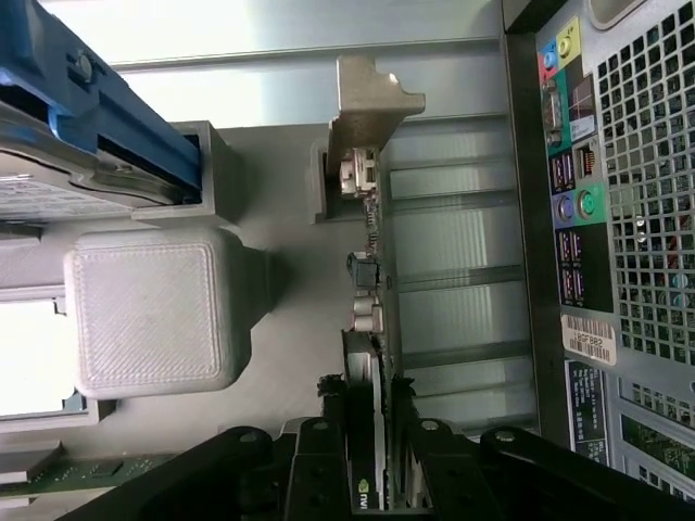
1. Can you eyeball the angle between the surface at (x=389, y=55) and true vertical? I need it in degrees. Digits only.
90
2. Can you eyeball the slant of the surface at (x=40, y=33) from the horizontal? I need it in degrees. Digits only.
85
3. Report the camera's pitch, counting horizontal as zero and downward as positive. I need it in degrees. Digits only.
87
